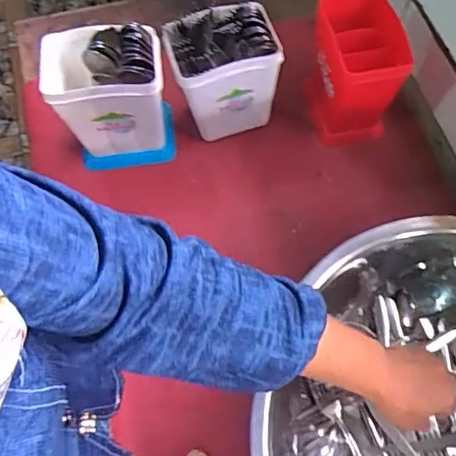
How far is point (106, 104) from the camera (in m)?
0.571
